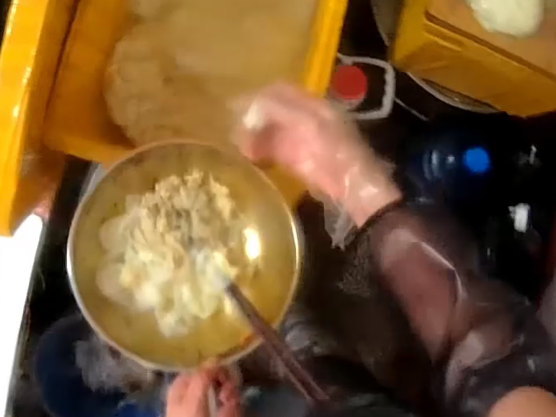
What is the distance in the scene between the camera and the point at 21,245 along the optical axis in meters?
0.783

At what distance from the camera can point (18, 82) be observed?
0.417 meters

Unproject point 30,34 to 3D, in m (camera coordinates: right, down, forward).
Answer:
(-0.232, -0.162, 0.410)

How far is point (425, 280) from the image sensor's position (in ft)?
1.335

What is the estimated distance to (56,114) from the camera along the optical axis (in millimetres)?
659

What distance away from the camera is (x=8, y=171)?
17.15 inches

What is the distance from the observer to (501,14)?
0.596 meters

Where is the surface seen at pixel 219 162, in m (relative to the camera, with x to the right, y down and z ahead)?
(-0.067, -0.052, 0.571)

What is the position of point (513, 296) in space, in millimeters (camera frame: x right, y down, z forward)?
(211, 80, 412)

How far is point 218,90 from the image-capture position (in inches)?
29.76

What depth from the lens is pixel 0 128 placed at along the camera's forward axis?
422 mm

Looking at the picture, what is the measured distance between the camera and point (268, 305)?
0.560 meters
